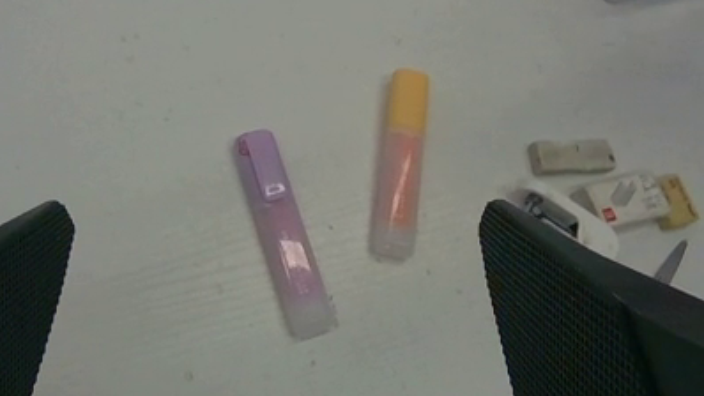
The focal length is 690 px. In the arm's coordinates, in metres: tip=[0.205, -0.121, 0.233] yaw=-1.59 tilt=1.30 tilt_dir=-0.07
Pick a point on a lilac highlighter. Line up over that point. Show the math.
Lilac highlighter: at (306, 306)
Going straight down, the gripper lands at: (204, 378)
Error right in the picture ≈ 0.051 m
Error up in the picture ≈ 0.037 m
Picture right, in the arm's axes = (cos(yaw), sin(yaw)) = (cos(-1.59), sin(-1.59)) = (-0.019, -1.000)
Picture up, in the arm's axes = (-sin(yaw), cos(yaw)) = (1.000, -0.019)
Move = error right × picture right + error up × picture up = 0.051 × (-0.019, -1.000) + 0.037 × (1.000, -0.019) = (0.036, -0.052) m
Target = tip + move = (0.205, -0.121) + (0.036, -0.052) = (0.241, -0.173) m
Distance to move = √(0.036² + (-0.052)²) = 0.063 m
Lined up before the move (within 0.02 m)? 0.063 ≥ 0.02, so no
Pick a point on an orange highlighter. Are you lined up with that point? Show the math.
Orange highlighter: at (402, 156)
Going straight down, the gripper lands at: (204, 378)
Error right in the picture ≈ 0.107 m
Error up in the picture ≈ 0.125 m
Picture right, in the arm's axes = (cos(yaw), sin(yaw)) = (cos(-1.59), sin(-1.59)) = (-0.019, -1.000)
Picture up, in the arm's axes = (-sin(yaw), cos(yaw)) = (1.000, -0.019)
Move = error right × picture right + error up × picture up = 0.107 × (-0.019, -1.000) + 0.125 × (1.000, -0.019) = (0.123, -0.109) m
Target = tip + move = (0.205, -0.121) + (0.123, -0.109) = (0.328, -0.230) m
Distance to move = √(0.123² + (-0.109)²) = 0.164 m
Lined up (within 0.02 m)? 0.164 ≥ 0.02, so no
